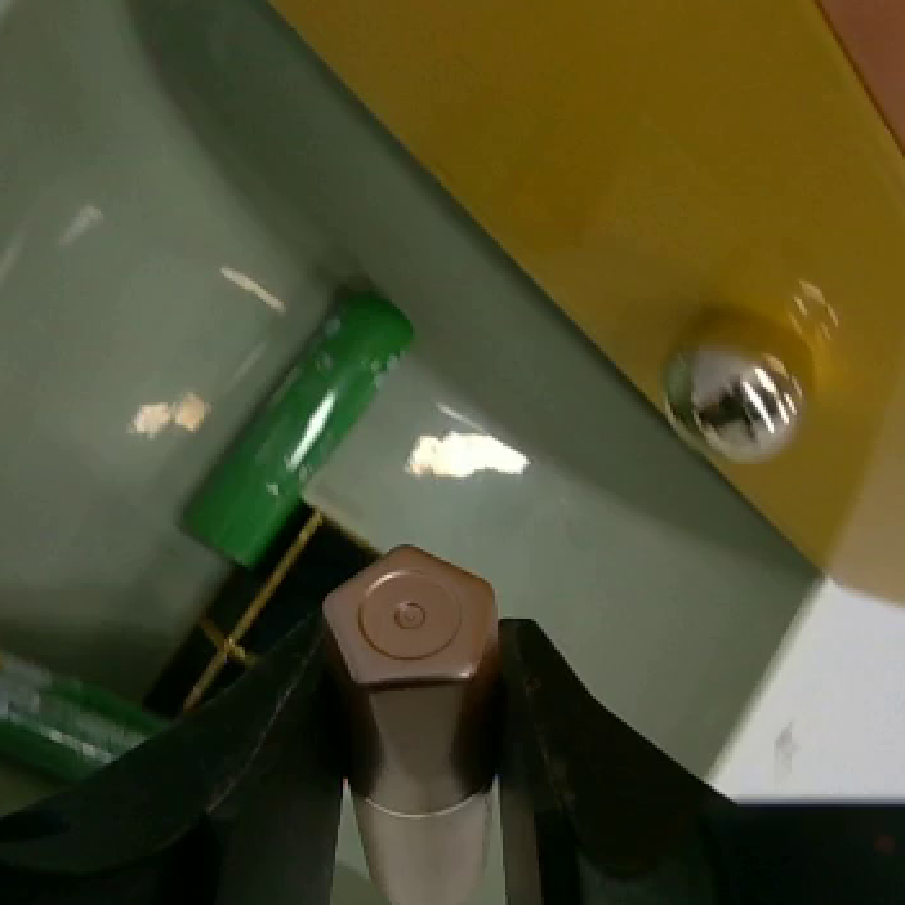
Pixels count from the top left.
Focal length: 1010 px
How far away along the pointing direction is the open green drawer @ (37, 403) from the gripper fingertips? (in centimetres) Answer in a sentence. The axial distance from the jaws to the open green drawer @ (37, 403) is 8.2 centimetres.
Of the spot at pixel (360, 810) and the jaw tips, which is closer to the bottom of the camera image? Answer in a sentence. The spot at pixel (360, 810) is closer to the bottom edge than the jaw tips.
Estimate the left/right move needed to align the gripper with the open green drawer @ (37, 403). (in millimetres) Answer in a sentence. The lateral shift required before the jaws line up with the open green drawer @ (37, 403) is 90 millimetres to the left.
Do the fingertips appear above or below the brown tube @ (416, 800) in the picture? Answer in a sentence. The fingertips appear above the brown tube @ (416, 800) in the picture.
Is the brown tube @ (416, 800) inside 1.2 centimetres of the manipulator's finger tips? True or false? false
